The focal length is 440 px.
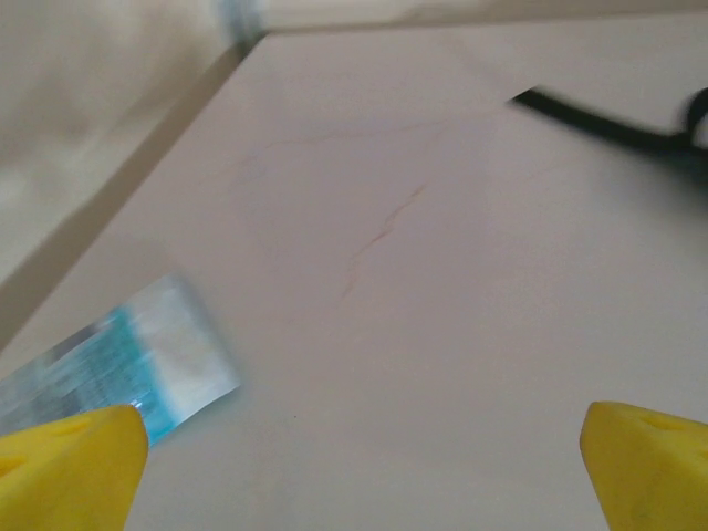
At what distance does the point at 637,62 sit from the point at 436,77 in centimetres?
14.6

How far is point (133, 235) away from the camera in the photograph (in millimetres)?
286

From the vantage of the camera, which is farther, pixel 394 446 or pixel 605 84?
pixel 605 84

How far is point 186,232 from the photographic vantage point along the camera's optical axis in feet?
0.914

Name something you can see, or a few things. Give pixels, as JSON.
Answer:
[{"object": "light-blue see-through packet", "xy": [122, 371]}]

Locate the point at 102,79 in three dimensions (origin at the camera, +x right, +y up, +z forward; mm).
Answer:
(-193, 140, 329)

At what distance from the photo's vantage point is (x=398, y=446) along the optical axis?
0.173 meters

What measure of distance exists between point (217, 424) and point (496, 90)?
291 millimetres

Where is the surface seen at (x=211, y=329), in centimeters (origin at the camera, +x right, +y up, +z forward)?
(-7.4, -3.4, 22.5)

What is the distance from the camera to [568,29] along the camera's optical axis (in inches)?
14.34

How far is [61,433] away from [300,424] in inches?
4.65

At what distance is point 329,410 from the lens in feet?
0.615

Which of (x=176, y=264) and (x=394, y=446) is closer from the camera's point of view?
(x=394, y=446)

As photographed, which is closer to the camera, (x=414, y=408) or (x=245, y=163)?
(x=414, y=408)

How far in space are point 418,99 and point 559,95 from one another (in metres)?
0.100

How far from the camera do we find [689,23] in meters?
0.337

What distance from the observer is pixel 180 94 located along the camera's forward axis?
40.2 centimetres

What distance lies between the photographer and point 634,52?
1.066 feet
